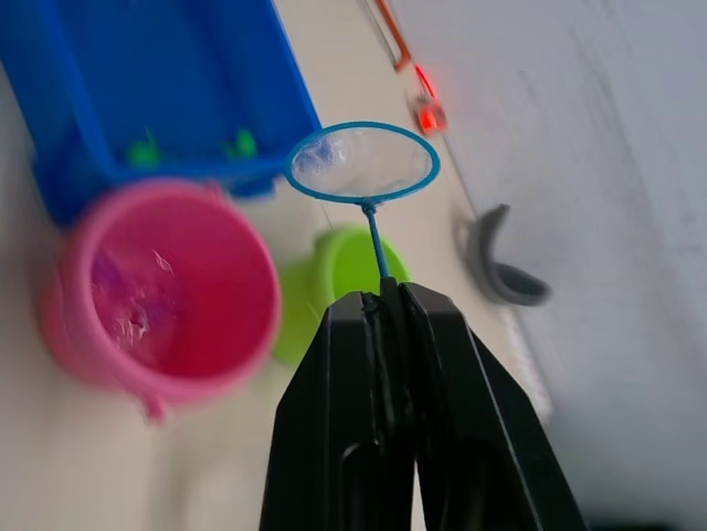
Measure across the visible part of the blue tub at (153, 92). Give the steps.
Physical span ≈ 18.3 cm
Opposite edges: (23, 113), (297, 70)
Span in the image = √((297 - 23)² + (113 - 70)²) = 277 px
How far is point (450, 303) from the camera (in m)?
0.079
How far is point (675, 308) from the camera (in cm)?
62.4
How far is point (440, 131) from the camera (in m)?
0.670
